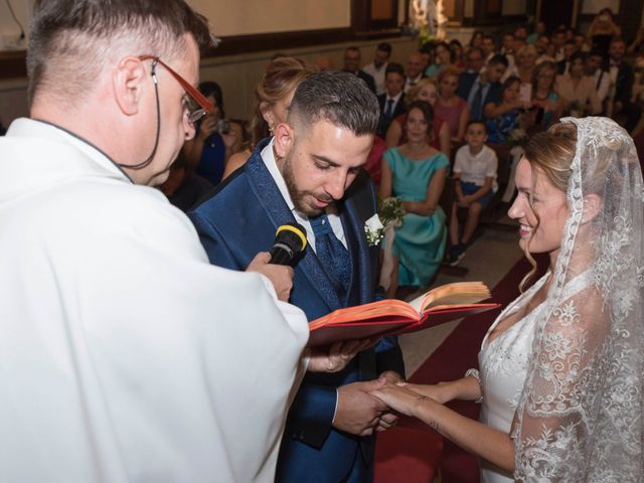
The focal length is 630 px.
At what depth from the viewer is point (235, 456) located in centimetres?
128

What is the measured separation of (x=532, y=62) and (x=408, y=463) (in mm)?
8698

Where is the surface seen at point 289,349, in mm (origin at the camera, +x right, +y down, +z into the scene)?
(-67, 222, 1294)

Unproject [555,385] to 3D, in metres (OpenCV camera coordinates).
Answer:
(0.65, 0.40, 1.75)

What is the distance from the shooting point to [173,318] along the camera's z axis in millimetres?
1106

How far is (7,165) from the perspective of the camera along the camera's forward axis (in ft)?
3.81

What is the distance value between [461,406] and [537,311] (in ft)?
7.31

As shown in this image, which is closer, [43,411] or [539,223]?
[43,411]

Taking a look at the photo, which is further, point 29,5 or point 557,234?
point 29,5

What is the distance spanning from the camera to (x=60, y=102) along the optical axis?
121 cm

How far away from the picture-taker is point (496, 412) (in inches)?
83.4

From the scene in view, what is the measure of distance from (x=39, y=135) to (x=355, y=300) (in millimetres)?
1227

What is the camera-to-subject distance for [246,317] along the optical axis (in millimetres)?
1206

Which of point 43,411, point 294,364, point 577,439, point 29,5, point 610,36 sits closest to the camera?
point 43,411

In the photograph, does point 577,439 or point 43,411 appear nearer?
point 43,411

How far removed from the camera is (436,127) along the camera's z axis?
6871 millimetres

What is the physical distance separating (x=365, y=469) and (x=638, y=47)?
17.7m

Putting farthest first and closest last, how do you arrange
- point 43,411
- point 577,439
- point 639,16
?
point 639,16
point 577,439
point 43,411

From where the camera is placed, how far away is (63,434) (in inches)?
43.7

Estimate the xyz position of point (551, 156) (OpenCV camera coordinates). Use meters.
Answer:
(0.71, -0.26, 1.94)

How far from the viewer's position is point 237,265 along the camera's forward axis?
6.38 feet

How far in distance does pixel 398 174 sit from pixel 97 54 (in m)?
5.03

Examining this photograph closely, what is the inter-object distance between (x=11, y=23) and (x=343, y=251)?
5199 millimetres
